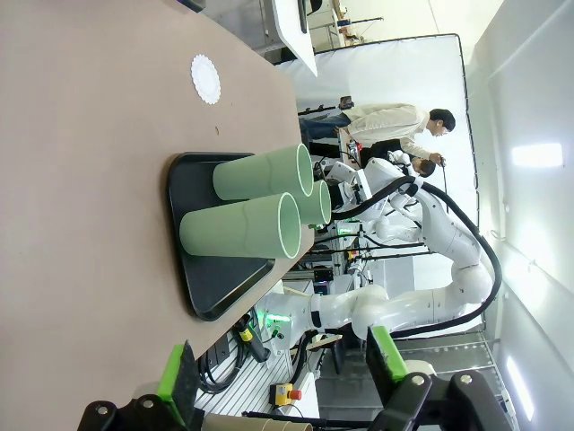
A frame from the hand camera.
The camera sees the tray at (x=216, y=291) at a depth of 21.4 in.
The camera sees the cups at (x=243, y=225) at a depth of 15.4 in.
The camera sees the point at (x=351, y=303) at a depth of 36.4 in.
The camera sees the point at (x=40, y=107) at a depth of 9.2 in.
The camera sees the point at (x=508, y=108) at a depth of 131.9 in.
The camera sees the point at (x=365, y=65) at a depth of 138.8 in.
